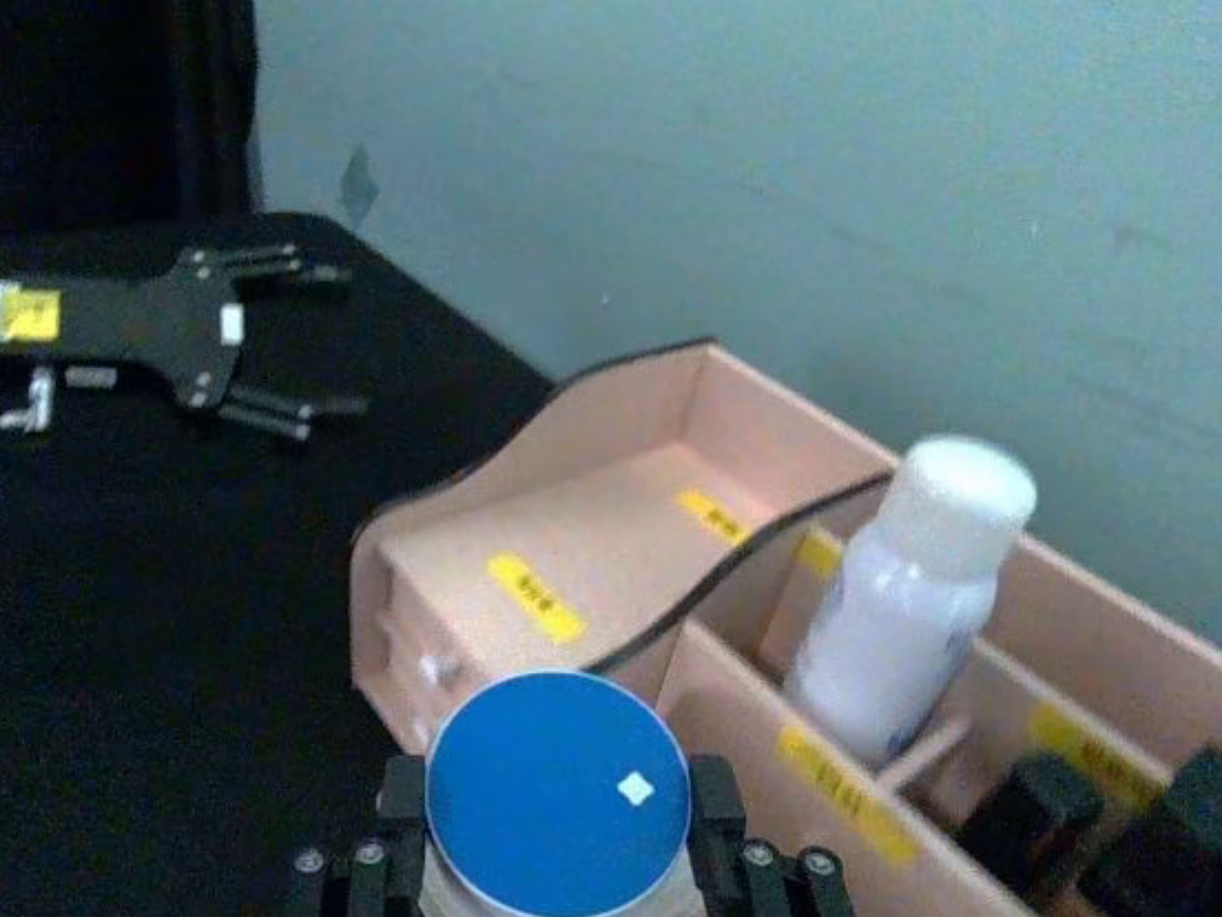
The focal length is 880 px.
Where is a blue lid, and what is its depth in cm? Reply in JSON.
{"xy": [558, 780], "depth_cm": 15.5}
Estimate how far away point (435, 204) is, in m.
0.716
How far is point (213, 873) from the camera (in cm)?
31.8
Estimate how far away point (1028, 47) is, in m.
0.348
